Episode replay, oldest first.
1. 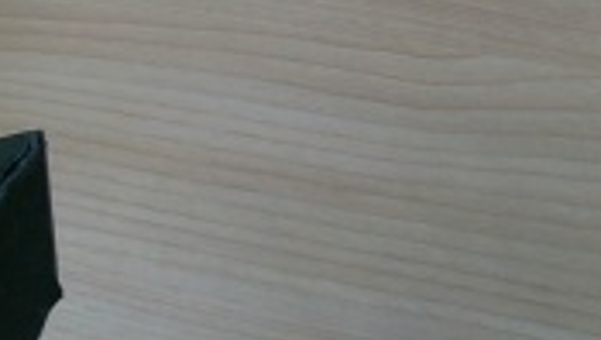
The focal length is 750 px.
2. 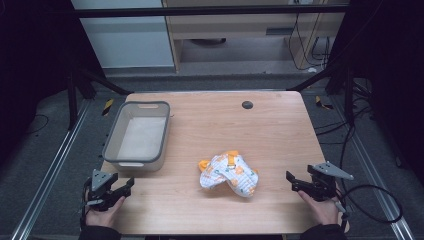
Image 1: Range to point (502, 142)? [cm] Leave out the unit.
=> 18.5
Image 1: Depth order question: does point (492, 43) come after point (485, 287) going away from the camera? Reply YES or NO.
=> YES
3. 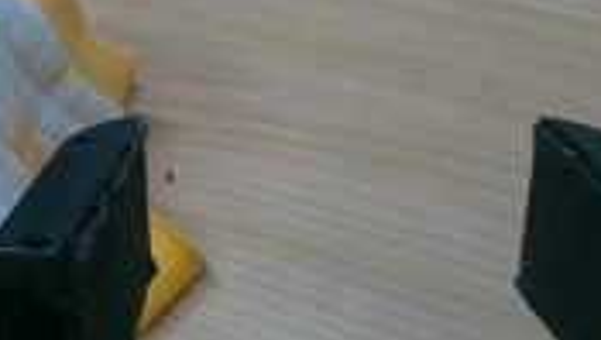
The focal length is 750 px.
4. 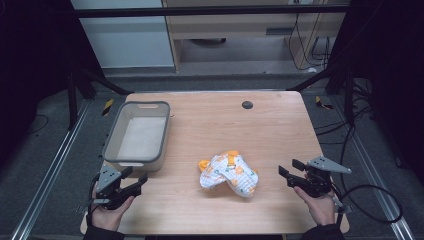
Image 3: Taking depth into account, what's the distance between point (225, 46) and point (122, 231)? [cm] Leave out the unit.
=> 21.1
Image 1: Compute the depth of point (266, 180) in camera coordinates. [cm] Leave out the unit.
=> 18.5
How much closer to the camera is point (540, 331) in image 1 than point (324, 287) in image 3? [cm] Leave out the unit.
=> 5.9
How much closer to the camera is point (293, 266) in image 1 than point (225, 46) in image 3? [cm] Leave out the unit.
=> 12.0
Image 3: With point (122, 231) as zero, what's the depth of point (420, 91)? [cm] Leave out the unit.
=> 17.2
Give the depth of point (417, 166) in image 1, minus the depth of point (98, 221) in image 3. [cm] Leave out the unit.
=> 10.6
